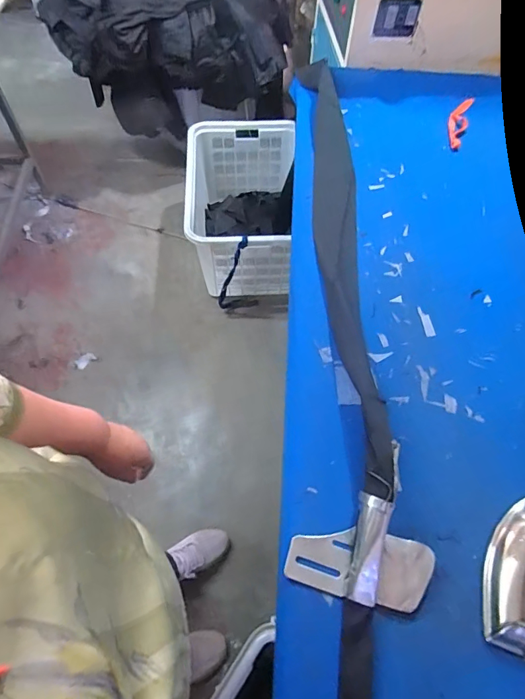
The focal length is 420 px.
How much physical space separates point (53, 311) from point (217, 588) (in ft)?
3.887

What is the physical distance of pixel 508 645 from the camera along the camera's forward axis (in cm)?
45.8

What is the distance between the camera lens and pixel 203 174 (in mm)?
1859

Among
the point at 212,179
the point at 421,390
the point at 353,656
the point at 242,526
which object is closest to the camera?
the point at 353,656

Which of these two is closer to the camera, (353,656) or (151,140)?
(353,656)

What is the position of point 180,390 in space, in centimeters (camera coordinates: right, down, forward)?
(-29.9, 15.0, 152.3)

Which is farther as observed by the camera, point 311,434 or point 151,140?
point 151,140

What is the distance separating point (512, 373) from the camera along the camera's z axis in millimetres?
657

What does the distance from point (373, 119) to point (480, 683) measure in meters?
1.076

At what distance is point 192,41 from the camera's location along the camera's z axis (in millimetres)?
1585

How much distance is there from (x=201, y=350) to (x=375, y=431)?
1.135 meters

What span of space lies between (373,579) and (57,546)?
1.258 ft

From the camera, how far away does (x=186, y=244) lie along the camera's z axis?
5.867 ft

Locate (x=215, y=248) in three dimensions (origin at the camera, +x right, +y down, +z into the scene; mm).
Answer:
(-155, -335, 1395)

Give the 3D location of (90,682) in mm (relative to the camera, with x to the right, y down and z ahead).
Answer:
(-82, 159, 201)

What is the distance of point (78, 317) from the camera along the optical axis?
1.660m

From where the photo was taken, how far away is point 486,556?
518mm

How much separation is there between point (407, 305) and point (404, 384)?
156mm

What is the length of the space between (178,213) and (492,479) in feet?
5.530

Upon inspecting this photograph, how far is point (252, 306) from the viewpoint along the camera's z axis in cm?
168.4

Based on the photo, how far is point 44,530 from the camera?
215 millimetres

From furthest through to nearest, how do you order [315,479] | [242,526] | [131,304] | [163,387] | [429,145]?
[131,304]
[163,387]
[242,526]
[429,145]
[315,479]

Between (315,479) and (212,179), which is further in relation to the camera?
(212,179)
